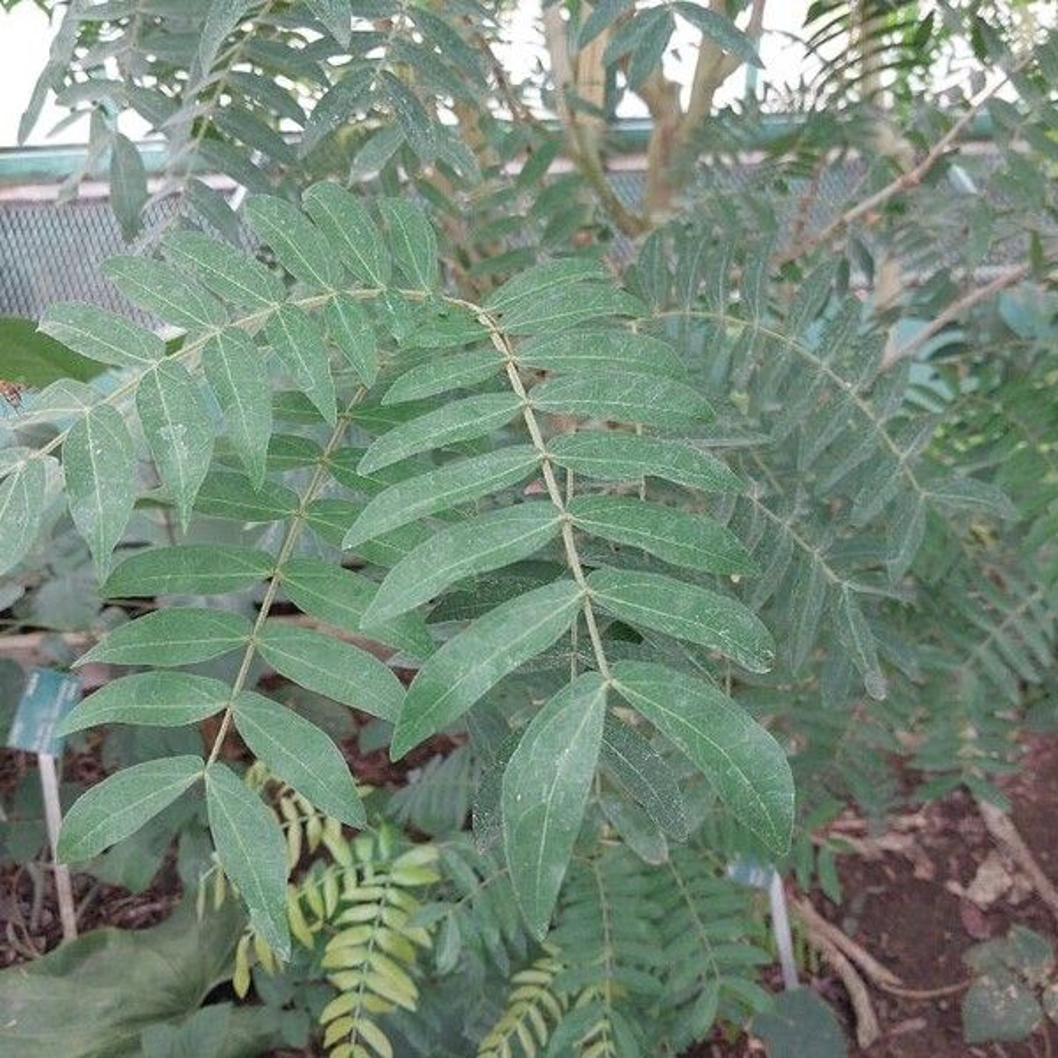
The depth of the plant label tag at (776, 908) is 0.959 meters.
Measured from the camera, the point at (180, 628) is 0.598 meters away.
The distance from the camera to the point at (230, 803) comes out to 0.565 meters.
